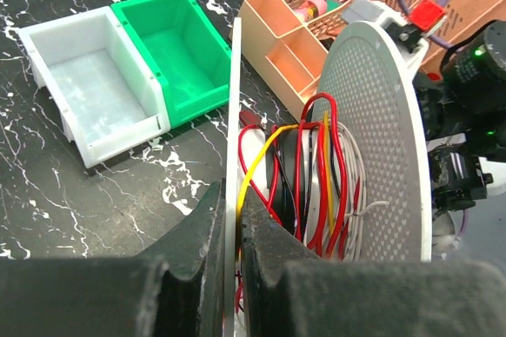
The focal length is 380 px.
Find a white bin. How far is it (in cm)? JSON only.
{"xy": [89, 67], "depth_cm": 54.4}
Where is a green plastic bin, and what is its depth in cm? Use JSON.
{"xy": [182, 47], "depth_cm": 60.9}
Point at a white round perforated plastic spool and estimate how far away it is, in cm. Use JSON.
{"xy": [363, 80], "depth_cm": 17.4}
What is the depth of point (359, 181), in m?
0.166
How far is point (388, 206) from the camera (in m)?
0.145
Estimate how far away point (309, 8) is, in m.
0.681
